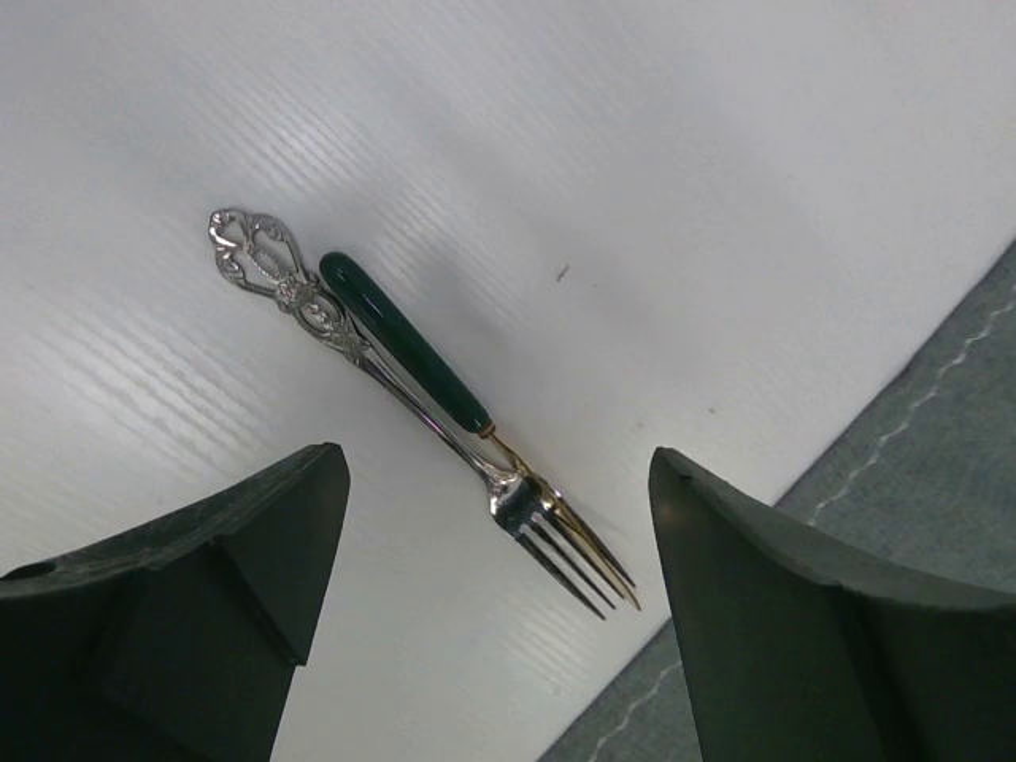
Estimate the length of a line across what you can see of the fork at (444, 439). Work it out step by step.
Actual size ≈ 22.3 cm
Opposite edges: (214, 212), (614, 607)
Apparent size = √((614 - 214)² + (607 - 212)²) = 562 px
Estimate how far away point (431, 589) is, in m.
0.252
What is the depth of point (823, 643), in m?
0.063
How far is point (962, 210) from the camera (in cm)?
27.1
